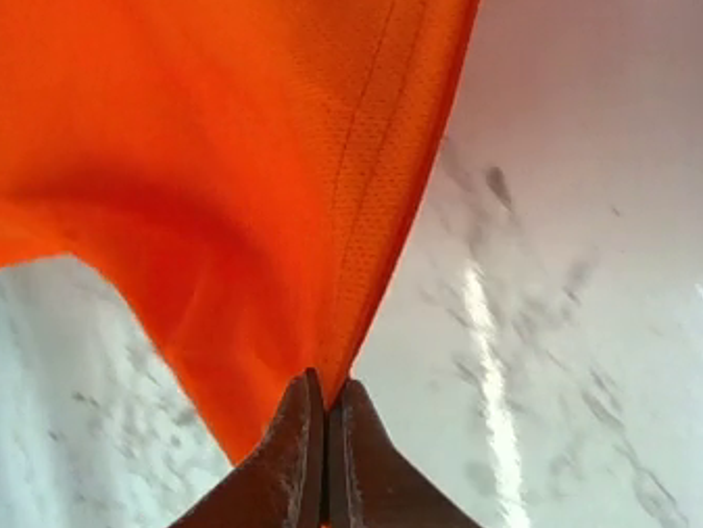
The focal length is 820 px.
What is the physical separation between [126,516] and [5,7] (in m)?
0.31

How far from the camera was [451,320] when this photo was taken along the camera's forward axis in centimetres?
29.6

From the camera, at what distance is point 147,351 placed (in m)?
0.45

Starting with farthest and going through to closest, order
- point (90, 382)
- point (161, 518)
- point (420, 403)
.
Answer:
point (90, 382) → point (161, 518) → point (420, 403)

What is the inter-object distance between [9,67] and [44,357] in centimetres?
24.9

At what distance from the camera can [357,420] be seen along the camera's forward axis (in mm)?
119

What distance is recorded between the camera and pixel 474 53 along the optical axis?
0.887 ft

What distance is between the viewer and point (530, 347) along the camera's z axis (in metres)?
0.27

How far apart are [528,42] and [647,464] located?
13.5cm

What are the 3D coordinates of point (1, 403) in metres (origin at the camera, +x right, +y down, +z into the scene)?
(-0.274, 0.109, 0.629)

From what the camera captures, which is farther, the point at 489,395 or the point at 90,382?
the point at 90,382

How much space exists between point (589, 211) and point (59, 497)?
1.547 ft

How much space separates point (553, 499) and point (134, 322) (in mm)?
269

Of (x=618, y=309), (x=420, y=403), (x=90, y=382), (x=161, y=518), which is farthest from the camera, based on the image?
(x=90, y=382)

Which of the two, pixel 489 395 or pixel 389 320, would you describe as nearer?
pixel 489 395

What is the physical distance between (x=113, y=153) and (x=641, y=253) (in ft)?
0.66

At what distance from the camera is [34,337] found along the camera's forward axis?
0.56 metres

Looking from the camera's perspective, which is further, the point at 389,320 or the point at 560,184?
the point at 389,320

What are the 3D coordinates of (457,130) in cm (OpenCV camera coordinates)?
(3.6, -4.5, 28.0)

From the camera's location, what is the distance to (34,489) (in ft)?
2.00

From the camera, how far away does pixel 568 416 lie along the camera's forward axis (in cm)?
26.7

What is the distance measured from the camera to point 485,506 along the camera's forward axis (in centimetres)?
29.9

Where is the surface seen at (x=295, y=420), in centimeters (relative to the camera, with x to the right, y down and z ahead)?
(-0.8, 2.3, 11.9)
